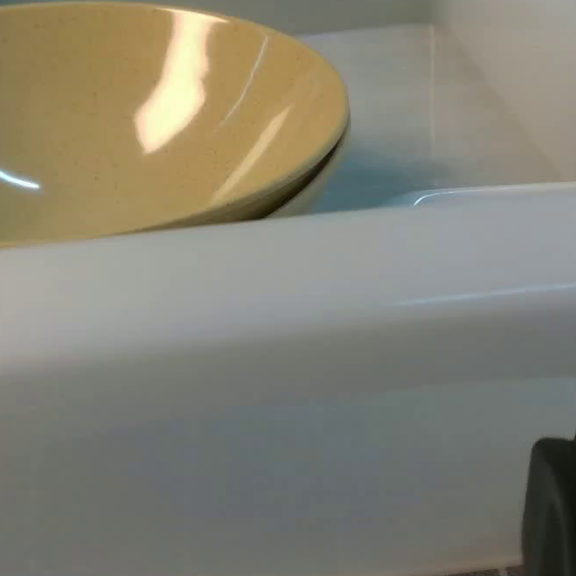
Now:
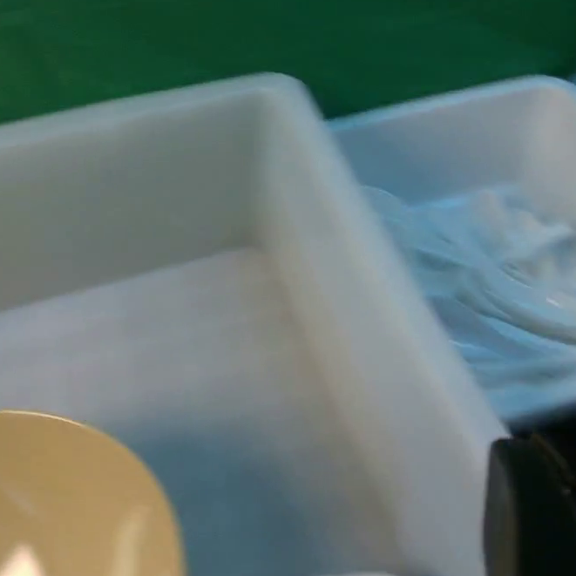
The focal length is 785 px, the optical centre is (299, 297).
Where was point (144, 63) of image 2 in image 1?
out of view
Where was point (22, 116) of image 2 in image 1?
out of view
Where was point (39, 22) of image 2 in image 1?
out of view
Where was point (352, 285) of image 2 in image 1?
out of view
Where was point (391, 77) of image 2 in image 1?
out of view
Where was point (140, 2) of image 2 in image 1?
out of view
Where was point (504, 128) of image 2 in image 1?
out of view
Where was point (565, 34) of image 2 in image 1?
out of view
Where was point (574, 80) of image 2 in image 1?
out of view
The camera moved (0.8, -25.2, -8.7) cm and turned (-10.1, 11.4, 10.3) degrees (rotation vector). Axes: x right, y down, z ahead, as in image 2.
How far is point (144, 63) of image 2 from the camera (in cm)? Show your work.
Same point in image 1: out of view, so can't triangulate
Depth ≈ 57.6 cm
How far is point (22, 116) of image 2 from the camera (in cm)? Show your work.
Same point in image 1: out of view, so can't triangulate
Depth ≈ 57.4 cm
